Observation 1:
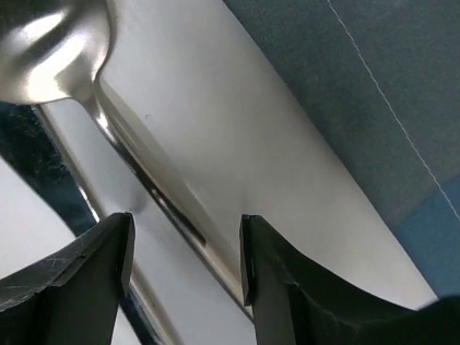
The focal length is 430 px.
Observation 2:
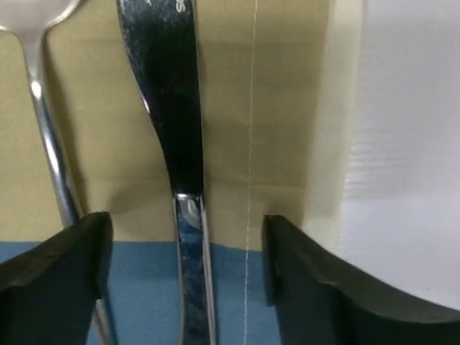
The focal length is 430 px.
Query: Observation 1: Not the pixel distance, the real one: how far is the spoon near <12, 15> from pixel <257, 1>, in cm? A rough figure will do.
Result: 7
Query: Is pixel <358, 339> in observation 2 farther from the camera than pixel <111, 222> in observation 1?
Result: no
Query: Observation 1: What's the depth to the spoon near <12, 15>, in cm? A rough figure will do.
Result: 11
